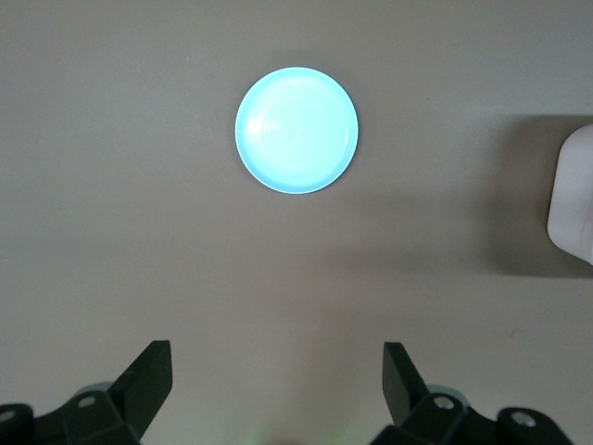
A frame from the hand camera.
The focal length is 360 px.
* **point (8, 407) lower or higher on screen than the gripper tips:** Lower.
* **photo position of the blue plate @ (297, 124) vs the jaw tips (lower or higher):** Higher.
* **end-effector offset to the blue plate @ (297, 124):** Right 7mm, up 184mm, forward 404mm.
